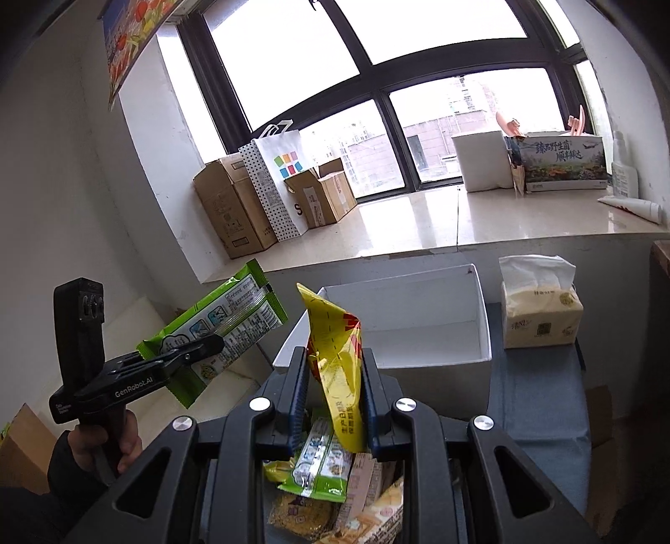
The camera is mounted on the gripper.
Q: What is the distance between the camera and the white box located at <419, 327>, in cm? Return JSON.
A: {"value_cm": 46.9}
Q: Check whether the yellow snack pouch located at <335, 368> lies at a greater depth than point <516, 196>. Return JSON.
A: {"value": false}
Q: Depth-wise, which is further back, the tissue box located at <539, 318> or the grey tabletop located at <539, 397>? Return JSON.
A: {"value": "tissue box"}
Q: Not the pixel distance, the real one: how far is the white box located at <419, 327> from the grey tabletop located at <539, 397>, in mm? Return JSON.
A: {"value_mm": 267}
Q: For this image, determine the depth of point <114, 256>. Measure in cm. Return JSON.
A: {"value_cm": 99.8}
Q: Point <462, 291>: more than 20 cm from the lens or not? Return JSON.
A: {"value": true}
